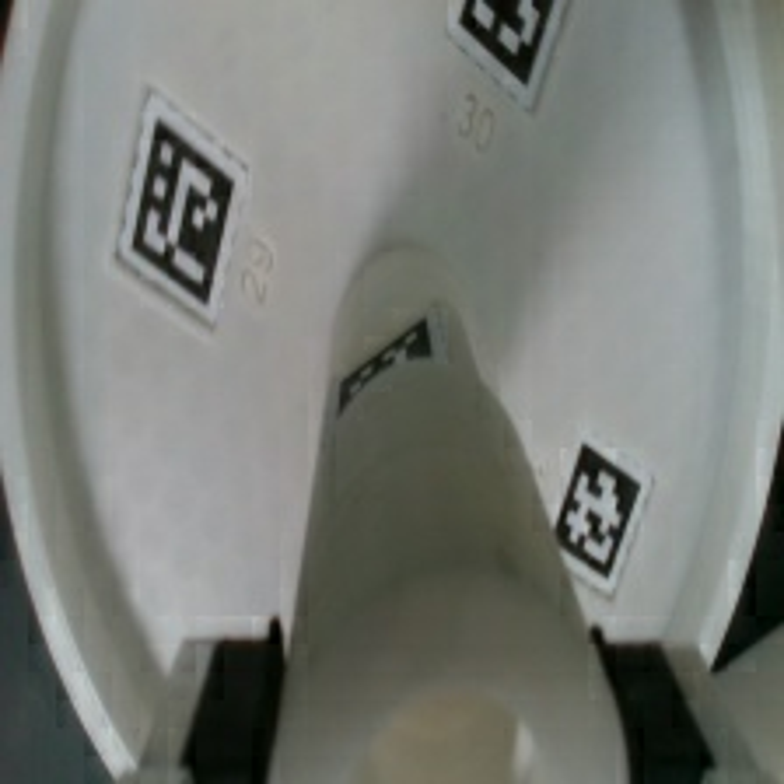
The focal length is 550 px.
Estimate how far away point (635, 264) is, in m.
0.154
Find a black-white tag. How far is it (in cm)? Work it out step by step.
Pixel: (187, 197)
Edge pixels: (131, 198), (234, 217)
Span in pixels = sqrt((234 - 131)**2 + (217 - 198)**2) = 105 px
Actual span ~ 2.6 cm
Depth = focal length * actual span / span in pixels = 550 * 2.6 / 105 = 13.6 cm
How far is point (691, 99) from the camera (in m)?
0.146
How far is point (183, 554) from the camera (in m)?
0.159
